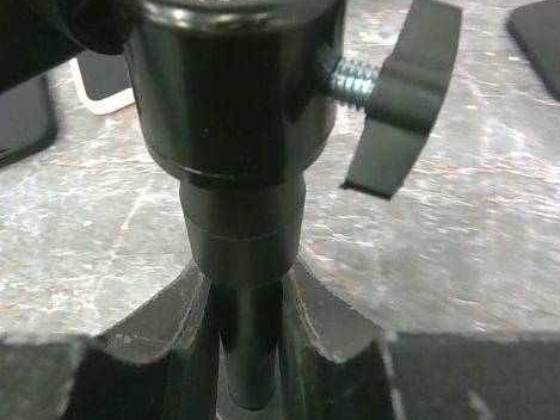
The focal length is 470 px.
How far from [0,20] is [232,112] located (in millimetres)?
33

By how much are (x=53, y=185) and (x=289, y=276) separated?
0.699 feet

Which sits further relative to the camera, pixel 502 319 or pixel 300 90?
pixel 502 319

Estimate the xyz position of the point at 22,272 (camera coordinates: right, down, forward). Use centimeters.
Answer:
(-14.1, 3.4, 24.8)

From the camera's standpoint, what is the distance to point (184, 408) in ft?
0.19

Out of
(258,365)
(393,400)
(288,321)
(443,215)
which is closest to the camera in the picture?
(393,400)

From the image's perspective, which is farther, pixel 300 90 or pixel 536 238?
pixel 536 238

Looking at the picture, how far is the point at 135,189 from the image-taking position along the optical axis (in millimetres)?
263

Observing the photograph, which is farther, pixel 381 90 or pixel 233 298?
pixel 233 298

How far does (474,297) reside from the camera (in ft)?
0.72

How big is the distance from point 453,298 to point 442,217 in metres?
0.04

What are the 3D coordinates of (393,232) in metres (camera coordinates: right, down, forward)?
(0.056, 0.011, 0.237)

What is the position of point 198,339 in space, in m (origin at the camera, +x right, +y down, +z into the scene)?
(-0.013, 0.021, 0.076)

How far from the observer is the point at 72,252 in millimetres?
250

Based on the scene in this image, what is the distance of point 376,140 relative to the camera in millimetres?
58

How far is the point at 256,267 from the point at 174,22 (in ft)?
0.18

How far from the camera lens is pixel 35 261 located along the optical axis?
0.25 metres

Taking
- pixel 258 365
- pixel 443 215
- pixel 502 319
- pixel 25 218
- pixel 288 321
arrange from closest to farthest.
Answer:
pixel 288 321 → pixel 258 365 → pixel 502 319 → pixel 443 215 → pixel 25 218

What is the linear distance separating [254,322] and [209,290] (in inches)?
0.63

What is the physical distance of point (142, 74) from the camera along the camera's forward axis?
59mm

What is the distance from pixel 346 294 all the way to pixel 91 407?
198mm

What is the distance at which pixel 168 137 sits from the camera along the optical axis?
0.211 ft

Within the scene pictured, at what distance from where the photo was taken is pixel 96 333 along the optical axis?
23.0cm
